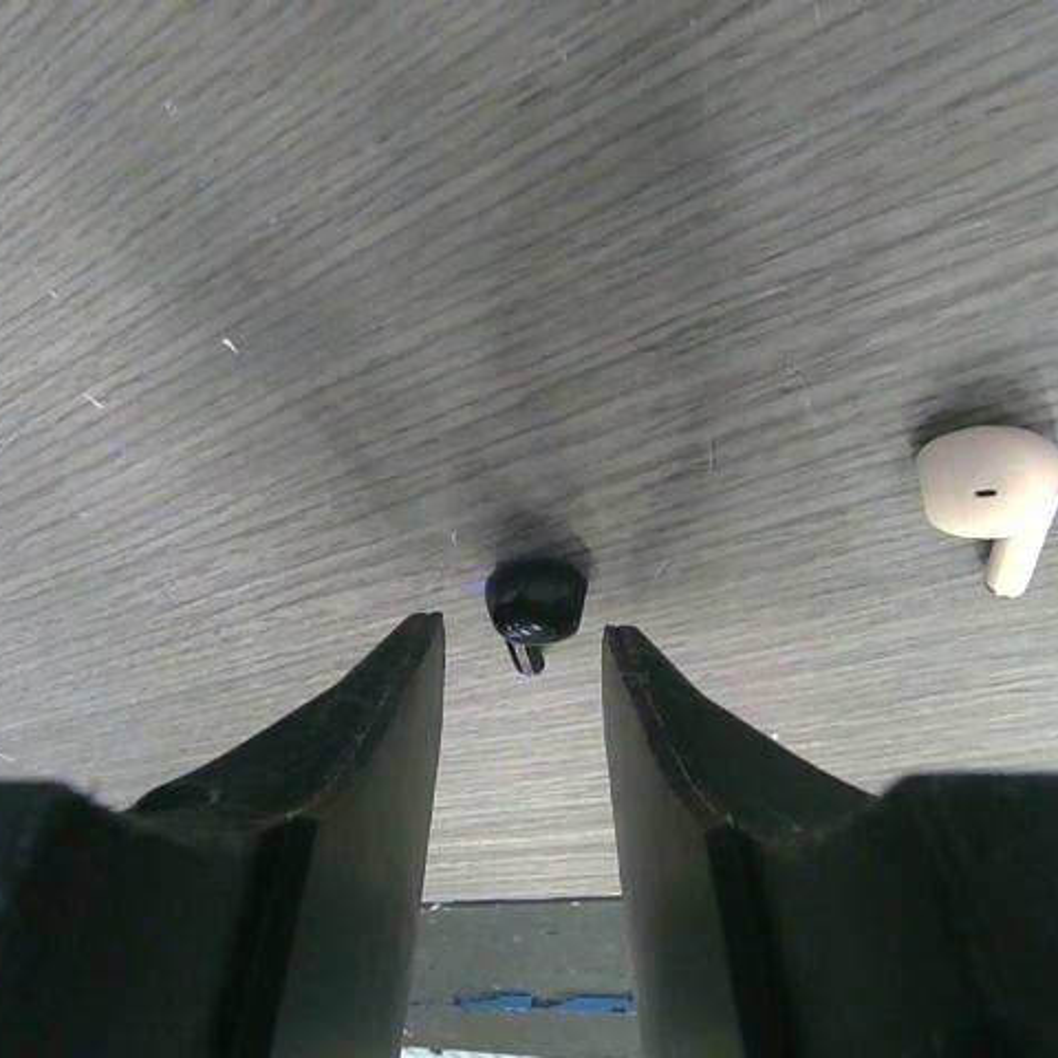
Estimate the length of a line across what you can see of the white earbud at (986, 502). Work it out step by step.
Real span ~ 1.8 cm
Opposite edges: (921, 477), (1048, 526)
Span in the image = sqrt((1048 - 921)**2 + (526 - 477)**2) = 136 px
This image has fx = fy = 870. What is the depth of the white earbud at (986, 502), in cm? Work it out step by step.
Depth = focal length * real span / span in the image = 870 * 1.8 / 136 = 11.5 cm
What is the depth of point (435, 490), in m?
0.149
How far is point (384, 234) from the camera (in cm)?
11.9
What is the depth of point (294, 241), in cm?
12.3
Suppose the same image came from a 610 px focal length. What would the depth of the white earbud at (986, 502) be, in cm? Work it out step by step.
Depth = focal length * real span / span in the image = 610 * 1.8 / 136 = 8.1 cm
